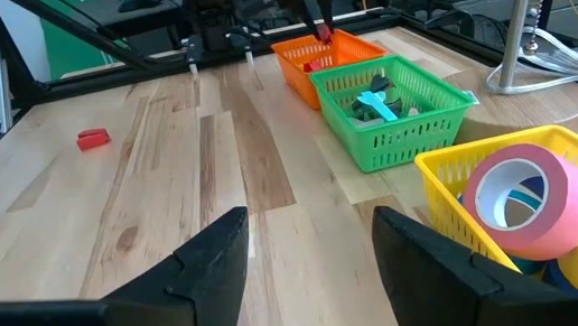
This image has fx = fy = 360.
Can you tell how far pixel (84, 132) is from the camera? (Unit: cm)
47.9
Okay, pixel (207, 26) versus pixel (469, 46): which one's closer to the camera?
pixel (469, 46)
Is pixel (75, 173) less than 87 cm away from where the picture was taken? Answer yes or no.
Yes
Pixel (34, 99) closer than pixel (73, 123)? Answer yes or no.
No
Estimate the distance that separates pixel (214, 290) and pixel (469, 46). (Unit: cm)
59.5
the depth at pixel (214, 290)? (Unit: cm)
7.0
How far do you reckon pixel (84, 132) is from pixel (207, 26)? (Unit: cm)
29.9
